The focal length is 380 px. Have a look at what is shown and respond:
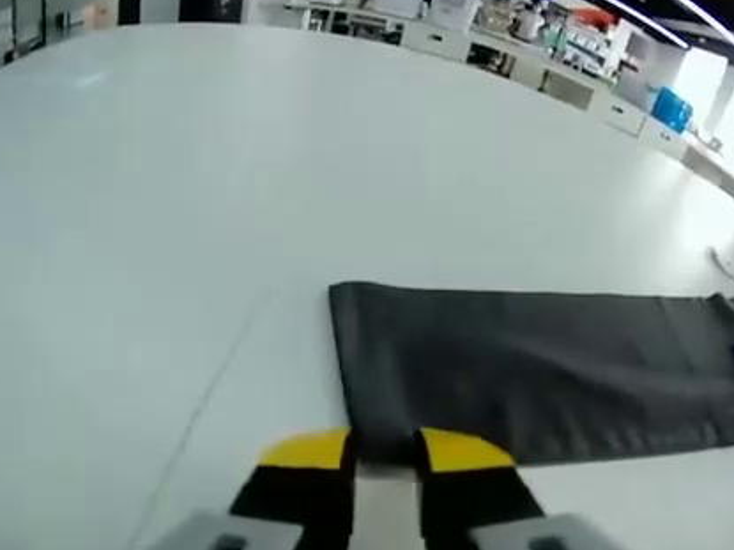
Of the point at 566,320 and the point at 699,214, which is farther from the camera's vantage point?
the point at 699,214

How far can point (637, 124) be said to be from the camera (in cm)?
171.8

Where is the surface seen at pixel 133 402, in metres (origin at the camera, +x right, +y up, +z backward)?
(-0.091, -0.049, -0.118)

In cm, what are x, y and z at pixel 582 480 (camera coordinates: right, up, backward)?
(9.1, -8.8, -12.2)

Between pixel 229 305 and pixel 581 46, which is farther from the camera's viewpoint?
pixel 581 46

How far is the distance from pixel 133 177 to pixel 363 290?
19.0 cm

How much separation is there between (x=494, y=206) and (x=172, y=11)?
2.573 metres

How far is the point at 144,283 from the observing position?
0.529 feet

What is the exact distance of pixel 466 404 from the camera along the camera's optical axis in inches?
5.67

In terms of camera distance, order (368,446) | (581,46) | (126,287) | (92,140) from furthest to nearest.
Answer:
(581,46) > (92,140) > (126,287) > (368,446)

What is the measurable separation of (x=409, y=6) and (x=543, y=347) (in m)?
2.196

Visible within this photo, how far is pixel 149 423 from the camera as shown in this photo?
0.114 metres

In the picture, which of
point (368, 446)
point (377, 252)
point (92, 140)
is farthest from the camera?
point (92, 140)

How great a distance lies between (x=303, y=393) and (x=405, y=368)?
0.044 metres

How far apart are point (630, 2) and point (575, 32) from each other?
1438 millimetres

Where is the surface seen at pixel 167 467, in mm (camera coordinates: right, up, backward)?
(-71, -67, -104)

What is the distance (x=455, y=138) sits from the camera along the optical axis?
0.367m

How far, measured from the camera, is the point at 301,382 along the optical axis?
0.464 feet

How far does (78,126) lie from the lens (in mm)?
279

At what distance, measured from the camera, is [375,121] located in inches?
14.27

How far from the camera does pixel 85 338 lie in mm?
131

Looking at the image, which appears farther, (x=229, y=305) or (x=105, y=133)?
(x=105, y=133)

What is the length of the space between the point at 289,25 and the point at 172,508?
109.35 inches
